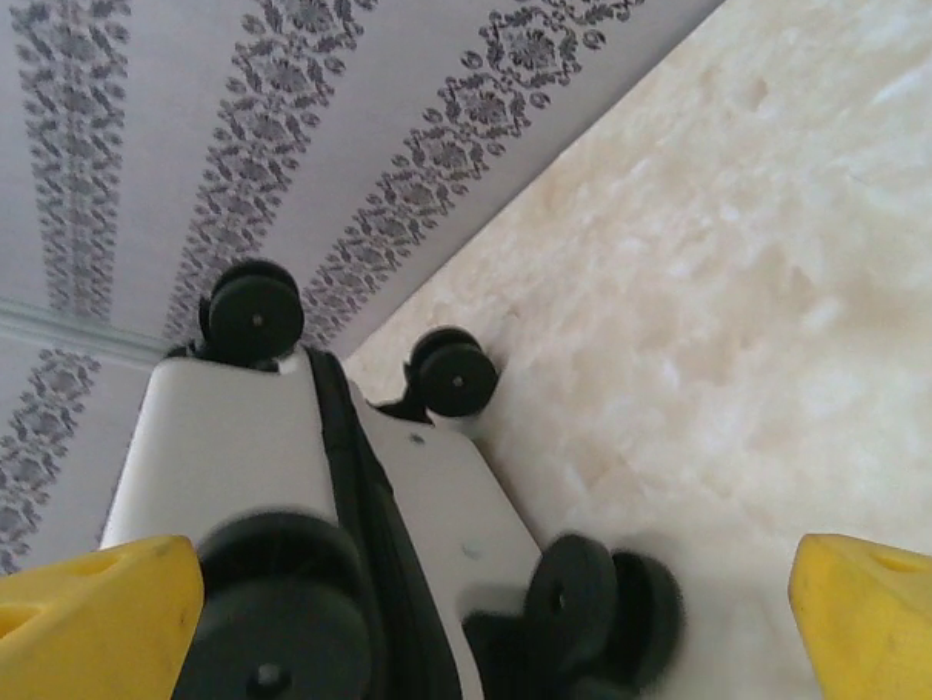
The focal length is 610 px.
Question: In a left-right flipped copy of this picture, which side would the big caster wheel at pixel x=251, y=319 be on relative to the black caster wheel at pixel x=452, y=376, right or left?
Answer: right

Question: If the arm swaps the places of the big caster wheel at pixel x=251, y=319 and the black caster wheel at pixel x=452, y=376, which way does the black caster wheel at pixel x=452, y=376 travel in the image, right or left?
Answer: left

